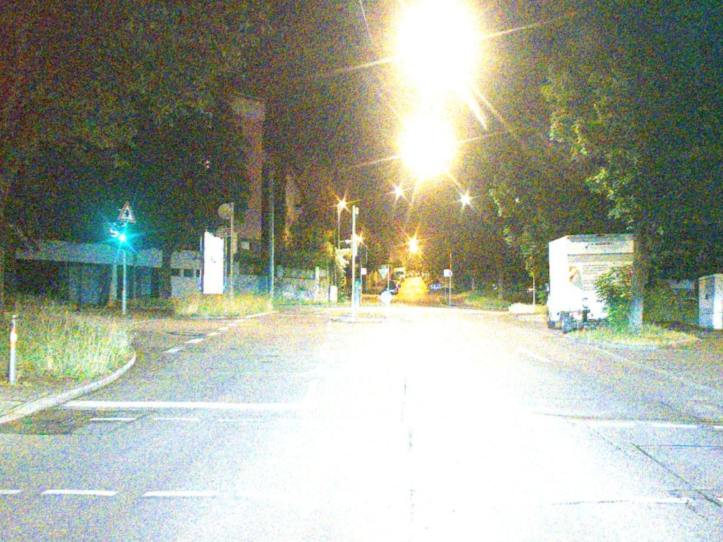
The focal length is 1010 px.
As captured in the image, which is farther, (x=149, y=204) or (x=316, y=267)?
(x=316, y=267)

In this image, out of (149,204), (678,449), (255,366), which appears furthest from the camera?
(149,204)

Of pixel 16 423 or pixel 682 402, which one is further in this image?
pixel 682 402

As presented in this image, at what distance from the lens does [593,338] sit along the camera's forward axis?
2700 centimetres

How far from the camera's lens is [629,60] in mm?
26176

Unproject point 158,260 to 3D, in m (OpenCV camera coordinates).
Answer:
(-12.35, -0.59, 62.72)

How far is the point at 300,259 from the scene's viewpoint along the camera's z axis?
72443 millimetres

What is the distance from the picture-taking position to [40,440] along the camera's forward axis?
10176 mm

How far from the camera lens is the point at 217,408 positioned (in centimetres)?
1250

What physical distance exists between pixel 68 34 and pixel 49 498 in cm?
1162

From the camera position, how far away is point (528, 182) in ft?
141

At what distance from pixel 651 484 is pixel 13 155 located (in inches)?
609

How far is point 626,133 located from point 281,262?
4352cm

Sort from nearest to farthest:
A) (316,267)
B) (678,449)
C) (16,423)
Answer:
(678,449) → (16,423) → (316,267)

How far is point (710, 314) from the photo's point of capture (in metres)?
32.2

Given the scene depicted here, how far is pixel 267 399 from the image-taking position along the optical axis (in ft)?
44.2

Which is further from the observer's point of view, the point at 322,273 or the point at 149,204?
the point at 322,273

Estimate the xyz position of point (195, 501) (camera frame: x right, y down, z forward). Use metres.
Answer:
(-1.17, 1.55, 7.22)

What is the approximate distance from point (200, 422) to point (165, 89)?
12.8 metres

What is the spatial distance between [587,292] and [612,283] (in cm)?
82

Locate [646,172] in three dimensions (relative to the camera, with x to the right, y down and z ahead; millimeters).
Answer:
(7424, -2458, 25847)

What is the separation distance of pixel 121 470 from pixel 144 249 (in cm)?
4629

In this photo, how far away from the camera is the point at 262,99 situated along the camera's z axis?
7411 cm
